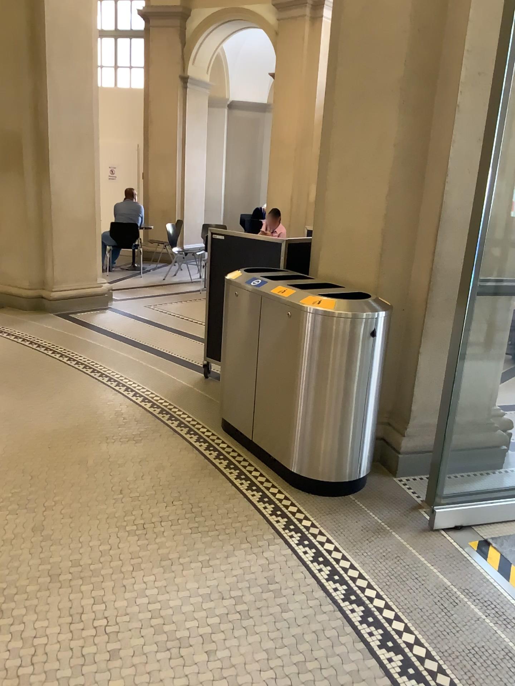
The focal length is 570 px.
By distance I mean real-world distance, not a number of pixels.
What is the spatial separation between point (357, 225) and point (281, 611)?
2.09 m

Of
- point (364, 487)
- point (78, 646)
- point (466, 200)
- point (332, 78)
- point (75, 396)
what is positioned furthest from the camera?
point (75, 396)

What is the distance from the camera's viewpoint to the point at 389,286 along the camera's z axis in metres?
3.17

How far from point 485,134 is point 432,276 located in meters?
0.79

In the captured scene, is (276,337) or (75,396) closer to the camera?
(276,337)

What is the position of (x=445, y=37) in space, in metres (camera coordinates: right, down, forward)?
(0.92, -1.50, 2.82)

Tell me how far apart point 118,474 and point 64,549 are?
65 cm

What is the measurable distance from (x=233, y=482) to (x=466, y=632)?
4.34 ft

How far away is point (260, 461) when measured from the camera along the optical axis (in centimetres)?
323

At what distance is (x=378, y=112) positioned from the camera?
3.06 meters

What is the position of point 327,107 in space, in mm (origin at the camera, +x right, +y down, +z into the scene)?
(397, -1354, 3305)

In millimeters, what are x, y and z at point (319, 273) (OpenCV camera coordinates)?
(378, -422, 3564)

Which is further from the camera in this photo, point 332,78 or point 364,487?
point 332,78

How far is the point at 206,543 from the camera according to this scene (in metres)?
2.50

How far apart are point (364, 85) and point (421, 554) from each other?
2428mm

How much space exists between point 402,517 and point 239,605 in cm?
102

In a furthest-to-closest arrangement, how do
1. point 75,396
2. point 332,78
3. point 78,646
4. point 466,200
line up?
point 75,396, point 332,78, point 466,200, point 78,646

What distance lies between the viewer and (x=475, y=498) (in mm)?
2939

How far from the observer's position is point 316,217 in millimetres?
3559

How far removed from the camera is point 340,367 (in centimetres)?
272

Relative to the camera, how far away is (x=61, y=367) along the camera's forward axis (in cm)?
460

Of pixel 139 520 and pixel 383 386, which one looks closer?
pixel 139 520

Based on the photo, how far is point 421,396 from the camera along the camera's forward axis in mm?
3168
